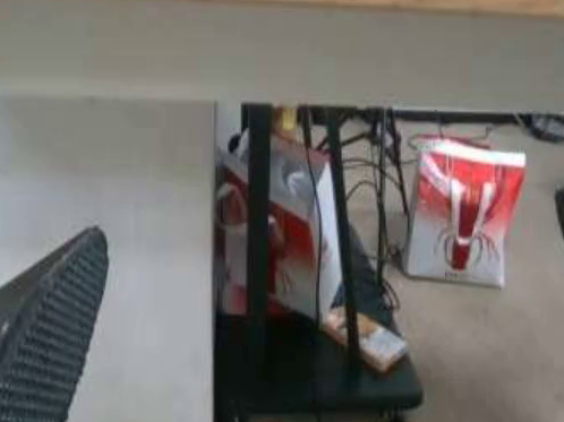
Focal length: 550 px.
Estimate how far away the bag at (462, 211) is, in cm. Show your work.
Actual size ~ 27.7 cm
Edges: (413, 204), (511, 218)
Size in the image = sqrt((511 - 413)**2 + (218 - 204)**2) = 99 px
Depth = focal length * actual size / size in the image = 550 * 27.7 / 99 = 153.9 cm
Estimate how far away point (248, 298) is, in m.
1.072
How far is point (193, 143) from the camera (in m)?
0.857
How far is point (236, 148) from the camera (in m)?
1.249
